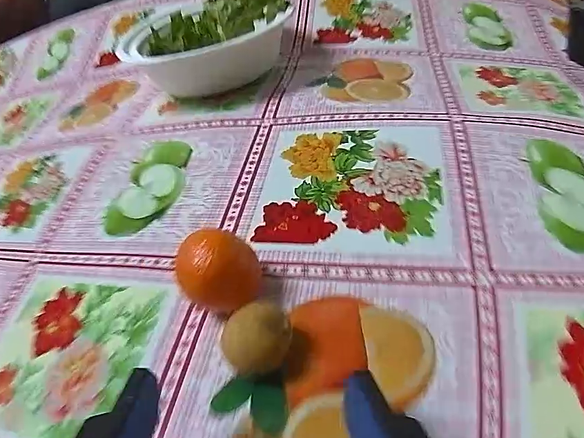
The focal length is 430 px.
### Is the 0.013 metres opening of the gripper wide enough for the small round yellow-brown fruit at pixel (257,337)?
No

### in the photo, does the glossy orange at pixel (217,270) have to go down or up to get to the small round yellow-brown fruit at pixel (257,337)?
Down

